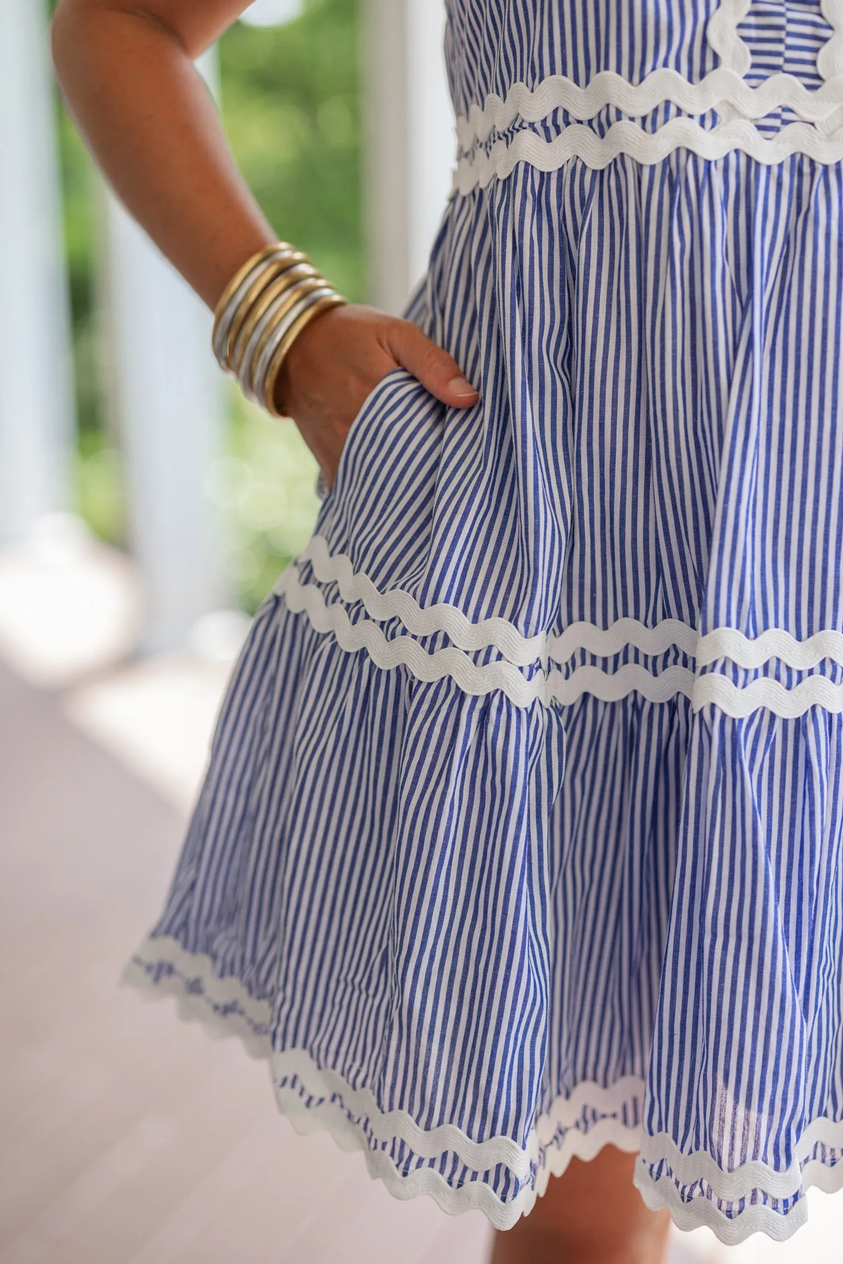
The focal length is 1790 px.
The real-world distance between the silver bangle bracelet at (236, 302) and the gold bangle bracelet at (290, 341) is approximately 3 cm.
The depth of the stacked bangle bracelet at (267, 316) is 83 cm.
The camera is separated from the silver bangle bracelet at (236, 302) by 83 cm.
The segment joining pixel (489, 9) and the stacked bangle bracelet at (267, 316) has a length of 18 cm.
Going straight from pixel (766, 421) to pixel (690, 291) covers 6 cm.
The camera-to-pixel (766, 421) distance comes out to 70 cm.
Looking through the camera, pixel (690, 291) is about 70 cm away.
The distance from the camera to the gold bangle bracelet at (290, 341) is 83 cm.
